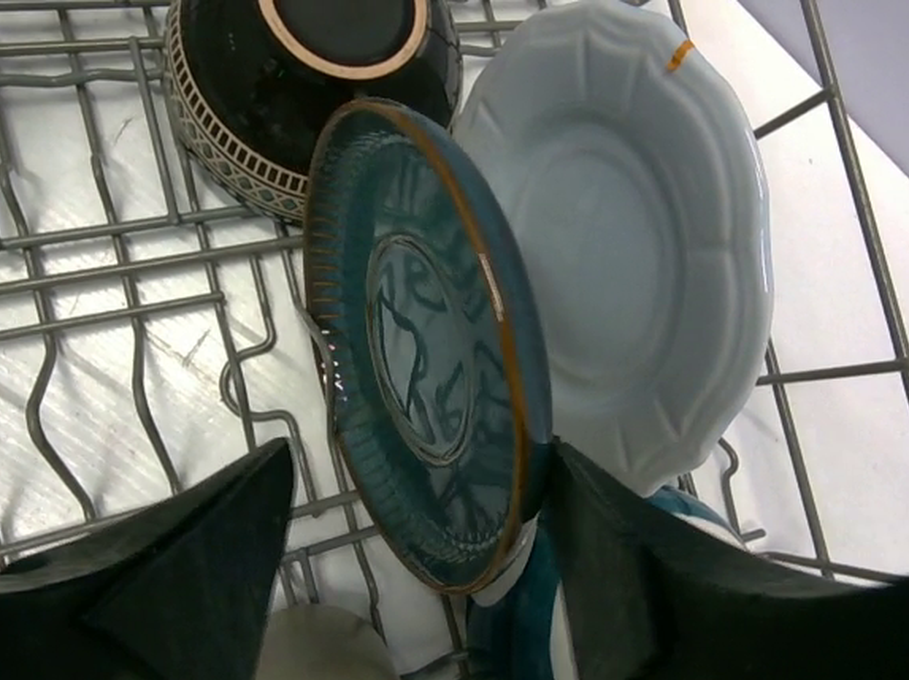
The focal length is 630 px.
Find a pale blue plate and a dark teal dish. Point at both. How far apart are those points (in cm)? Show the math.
Pale blue plate: at (632, 238), depth ≈ 17.8 cm
Dark teal dish: at (427, 397), depth ≈ 18.9 cm
Offset across the image ≈ 7.4 cm
Depth offset = 18.9 - 17.8 = 1.1 cm
Total distance = √(offset across the image² + depth offset²) = √(7.4² + 1.1²) = 7.5 cm
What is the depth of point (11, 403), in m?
0.212
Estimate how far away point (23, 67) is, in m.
0.222
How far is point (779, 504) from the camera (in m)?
0.304
